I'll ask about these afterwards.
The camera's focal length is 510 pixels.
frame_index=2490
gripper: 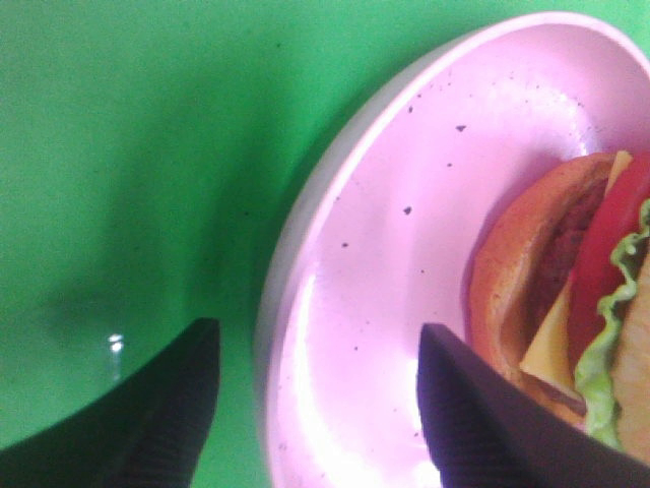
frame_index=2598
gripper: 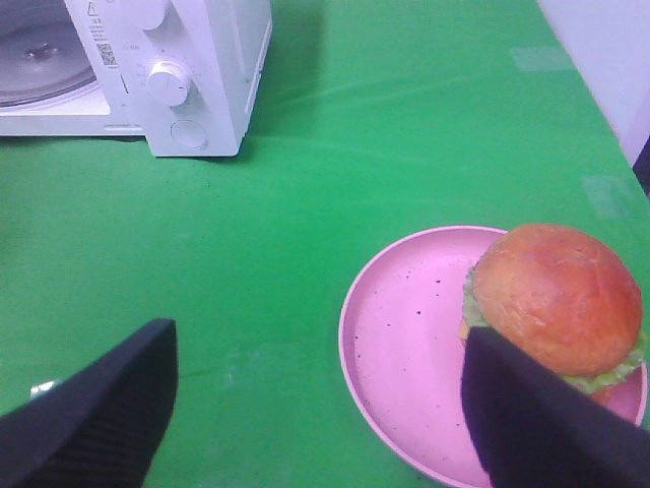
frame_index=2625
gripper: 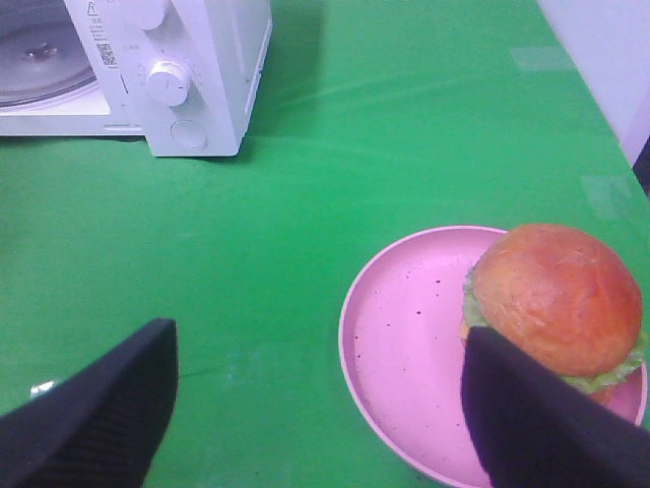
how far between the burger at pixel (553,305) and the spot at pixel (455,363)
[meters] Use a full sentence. The distance of the burger at pixel (553,305) from the spot at pixel (455,363) is about 0.09 m.
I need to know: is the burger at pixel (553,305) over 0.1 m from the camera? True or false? true
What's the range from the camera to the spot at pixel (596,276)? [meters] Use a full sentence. Measured from the camera, the spot at pixel (596,276) is 0.31 m away.
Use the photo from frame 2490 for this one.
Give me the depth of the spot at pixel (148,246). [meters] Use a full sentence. The distance from the camera to the spot at pixel (148,246) is 0.13 m.
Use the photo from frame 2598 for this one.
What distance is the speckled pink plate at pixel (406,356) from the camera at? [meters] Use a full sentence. The range from the camera to the speckled pink plate at pixel (406,356) is 0.38 m.
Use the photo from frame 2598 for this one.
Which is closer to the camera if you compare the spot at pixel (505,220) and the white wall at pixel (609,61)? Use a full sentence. Of the spot at pixel (505,220) and the white wall at pixel (609,61), the shallower in depth is the spot at pixel (505,220).
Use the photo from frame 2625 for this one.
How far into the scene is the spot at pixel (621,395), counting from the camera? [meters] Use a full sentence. The depth of the spot at pixel (621,395) is 0.35 m.
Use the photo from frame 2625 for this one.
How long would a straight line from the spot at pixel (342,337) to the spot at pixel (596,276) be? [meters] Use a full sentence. A string stretched from the spot at pixel (342,337) to the spot at pixel (596,276) would measure 0.17 m.
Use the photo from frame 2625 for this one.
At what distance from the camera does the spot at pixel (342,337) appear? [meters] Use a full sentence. From the lens, the spot at pixel (342,337) is about 0.37 m away.
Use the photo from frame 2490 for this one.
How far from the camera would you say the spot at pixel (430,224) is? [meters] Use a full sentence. The z-distance from the camera to the spot at pixel (430,224) is 0.16 m.
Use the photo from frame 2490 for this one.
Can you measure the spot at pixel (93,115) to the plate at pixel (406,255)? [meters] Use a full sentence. Measured point to point, the spot at pixel (93,115) and the plate at pixel (406,255) are 0.10 m apart.
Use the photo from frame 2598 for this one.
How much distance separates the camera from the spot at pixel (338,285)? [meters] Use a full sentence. The z-distance from the camera to the spot at pixel (338,285) is 0.43 m.
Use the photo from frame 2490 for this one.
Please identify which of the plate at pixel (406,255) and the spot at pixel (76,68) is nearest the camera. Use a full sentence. Between the spot at pixel (76,68) and the plate at pixel (406,255), the nearer to the camera turns out to be the spot at pixel (76,68).
